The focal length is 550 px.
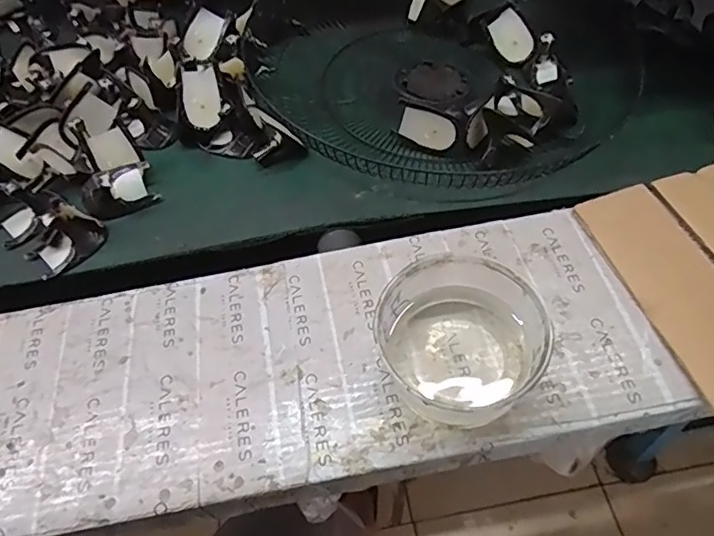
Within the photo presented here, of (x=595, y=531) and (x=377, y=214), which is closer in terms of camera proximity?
(x=377, y=214)

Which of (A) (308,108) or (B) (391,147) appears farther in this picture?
(A) (308,108)

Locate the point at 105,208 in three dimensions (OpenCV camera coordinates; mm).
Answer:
(-253, -60, 551)

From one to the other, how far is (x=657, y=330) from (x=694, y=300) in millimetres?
40

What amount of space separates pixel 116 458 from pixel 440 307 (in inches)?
10.49

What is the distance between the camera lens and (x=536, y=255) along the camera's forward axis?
1.549ft

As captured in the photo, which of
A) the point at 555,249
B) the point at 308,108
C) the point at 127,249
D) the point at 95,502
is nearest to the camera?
the point at 95,502

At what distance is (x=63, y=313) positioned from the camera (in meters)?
0.48

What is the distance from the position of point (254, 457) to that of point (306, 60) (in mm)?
500

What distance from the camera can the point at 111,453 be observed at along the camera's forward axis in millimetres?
402

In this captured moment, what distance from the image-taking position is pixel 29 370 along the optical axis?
449mm

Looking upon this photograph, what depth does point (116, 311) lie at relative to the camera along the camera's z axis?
0.48m

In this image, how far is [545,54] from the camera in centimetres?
66.9

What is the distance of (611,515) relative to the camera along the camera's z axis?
3.557ft

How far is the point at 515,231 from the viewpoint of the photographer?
0.49 m

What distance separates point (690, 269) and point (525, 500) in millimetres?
831

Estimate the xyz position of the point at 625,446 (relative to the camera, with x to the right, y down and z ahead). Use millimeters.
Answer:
(537, 356, 1094)

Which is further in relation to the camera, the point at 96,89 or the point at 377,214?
the point at 96,89

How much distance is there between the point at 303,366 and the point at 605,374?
22.7 cm

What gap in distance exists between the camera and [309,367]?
429 mm

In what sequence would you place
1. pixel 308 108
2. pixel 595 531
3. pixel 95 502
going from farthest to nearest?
pixel 595 531, pixel 308 108, pixel 95 502

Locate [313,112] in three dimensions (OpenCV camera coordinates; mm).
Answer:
(-52, -187, 658)

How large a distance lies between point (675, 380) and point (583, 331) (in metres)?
0.07
